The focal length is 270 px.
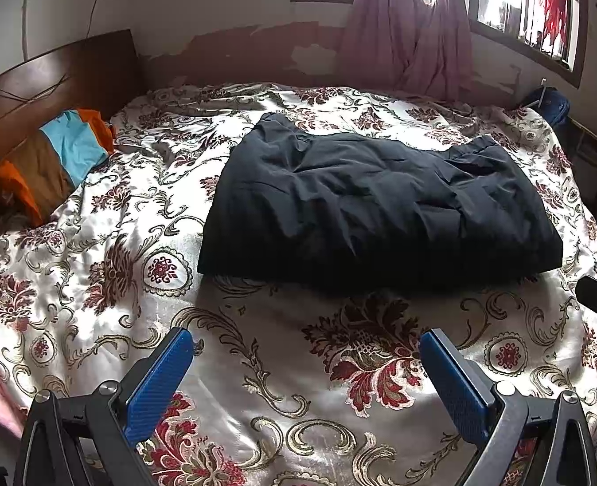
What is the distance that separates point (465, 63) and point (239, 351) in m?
1.441

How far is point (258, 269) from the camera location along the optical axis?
0.938ft

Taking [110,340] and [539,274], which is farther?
[539,274]

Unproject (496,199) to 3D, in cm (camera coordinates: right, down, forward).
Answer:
(28.0, -6.4, 30.9)

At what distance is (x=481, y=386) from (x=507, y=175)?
397mm

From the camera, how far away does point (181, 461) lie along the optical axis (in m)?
0.183

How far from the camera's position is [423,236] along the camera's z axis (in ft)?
0.919

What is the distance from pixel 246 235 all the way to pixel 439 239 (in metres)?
0.214

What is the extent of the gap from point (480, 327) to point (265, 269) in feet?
0.901

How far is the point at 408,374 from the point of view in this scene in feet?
0.803

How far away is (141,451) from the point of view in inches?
6.95

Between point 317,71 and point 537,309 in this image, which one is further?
point 317,71

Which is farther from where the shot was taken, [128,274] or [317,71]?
[317,71]

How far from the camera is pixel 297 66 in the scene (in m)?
1.111

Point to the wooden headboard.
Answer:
(45,77)

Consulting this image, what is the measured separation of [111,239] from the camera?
44.9 centimetres

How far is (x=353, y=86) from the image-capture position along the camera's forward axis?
3.704ft

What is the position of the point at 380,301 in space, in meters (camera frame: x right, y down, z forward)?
(0.105, 0.075, 0.335)
